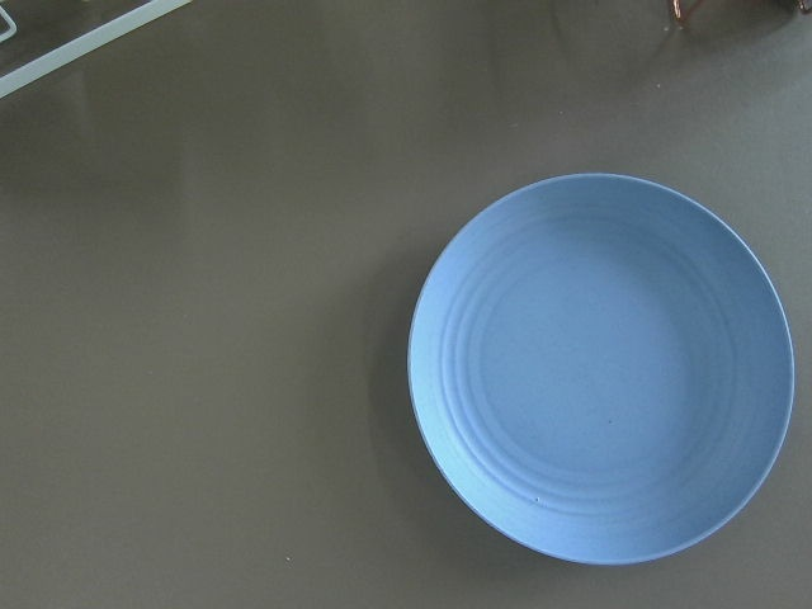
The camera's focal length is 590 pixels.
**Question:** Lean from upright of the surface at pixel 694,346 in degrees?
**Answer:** 79

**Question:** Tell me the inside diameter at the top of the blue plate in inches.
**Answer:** 8

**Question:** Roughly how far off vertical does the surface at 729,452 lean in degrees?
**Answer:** 62

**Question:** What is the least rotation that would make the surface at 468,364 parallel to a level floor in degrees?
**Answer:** 12

